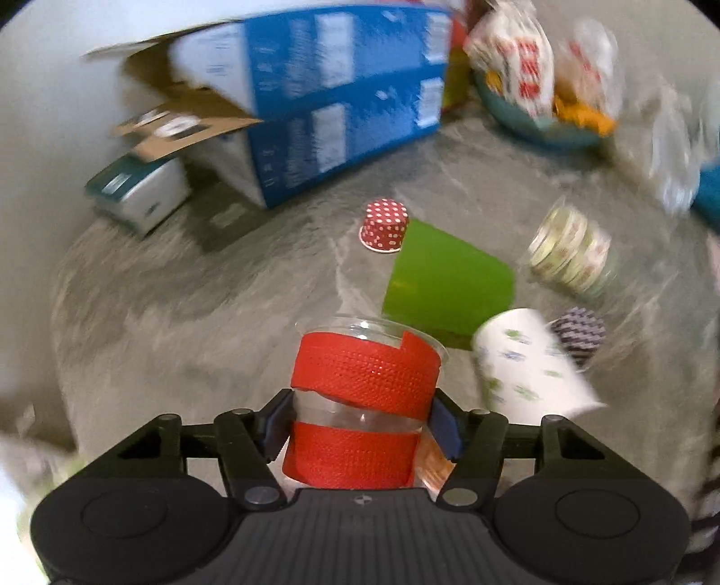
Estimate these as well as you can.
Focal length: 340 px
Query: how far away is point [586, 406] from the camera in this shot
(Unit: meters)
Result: That's 0.141 m.
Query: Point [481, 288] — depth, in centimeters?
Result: Its depth is about 20.0 cm.
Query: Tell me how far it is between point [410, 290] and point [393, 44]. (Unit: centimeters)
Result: About 29.7 cm.
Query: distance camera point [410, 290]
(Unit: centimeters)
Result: Somewhere near 19.7 cm.
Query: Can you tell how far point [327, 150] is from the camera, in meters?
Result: 0.332 m, roughly.
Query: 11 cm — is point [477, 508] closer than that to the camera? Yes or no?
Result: yes
